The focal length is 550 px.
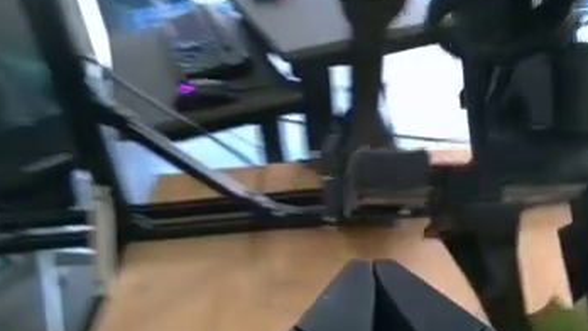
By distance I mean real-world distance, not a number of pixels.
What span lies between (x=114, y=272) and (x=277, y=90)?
48.2cm

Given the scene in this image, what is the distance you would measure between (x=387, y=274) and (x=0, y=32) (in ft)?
6.338

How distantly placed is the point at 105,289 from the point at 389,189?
631 mm

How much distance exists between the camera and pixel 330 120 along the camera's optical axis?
1104 millimetres

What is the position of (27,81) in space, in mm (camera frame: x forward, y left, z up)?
(1822, 855, 268)

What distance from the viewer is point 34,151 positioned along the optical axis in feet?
5.569

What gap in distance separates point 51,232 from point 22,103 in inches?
45.85

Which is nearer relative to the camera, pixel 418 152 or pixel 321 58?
pixel 418 152

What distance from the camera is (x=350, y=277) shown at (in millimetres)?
93

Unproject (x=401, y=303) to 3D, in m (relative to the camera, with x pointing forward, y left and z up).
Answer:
(0.082, -0.016, -0.021)

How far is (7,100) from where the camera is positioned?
1.837 metres

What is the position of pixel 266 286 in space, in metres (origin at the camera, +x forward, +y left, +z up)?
(0.726, 0.035, -0.161)

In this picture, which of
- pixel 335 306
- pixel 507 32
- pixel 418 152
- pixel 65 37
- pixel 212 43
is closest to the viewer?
pixel 335 306

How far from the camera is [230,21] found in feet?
4.463

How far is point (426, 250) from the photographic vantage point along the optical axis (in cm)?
74.5

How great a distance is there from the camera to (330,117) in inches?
43.37

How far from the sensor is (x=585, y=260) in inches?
9.84

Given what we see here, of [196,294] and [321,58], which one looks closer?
[196,294]

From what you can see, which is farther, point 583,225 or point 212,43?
point 212,43

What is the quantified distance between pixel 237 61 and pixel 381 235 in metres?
0.538

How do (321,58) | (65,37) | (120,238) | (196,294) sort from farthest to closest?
1. (321,58)
2. (120,238)
3. (196,294)
4. (65,37)

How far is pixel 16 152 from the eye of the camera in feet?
5.589

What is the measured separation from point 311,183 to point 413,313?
2.746ft
